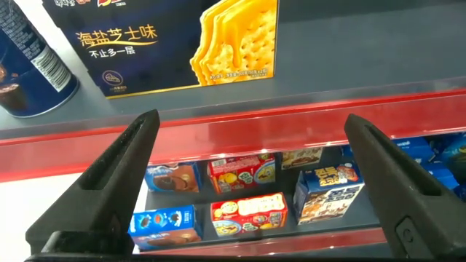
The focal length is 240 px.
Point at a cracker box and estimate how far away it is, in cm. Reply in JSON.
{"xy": [246, 215], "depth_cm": 45.6}
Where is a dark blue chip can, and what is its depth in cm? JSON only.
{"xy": [39, 84], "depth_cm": 20.6}
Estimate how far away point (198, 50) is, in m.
0.195
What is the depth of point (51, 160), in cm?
21.4
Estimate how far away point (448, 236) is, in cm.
6.6
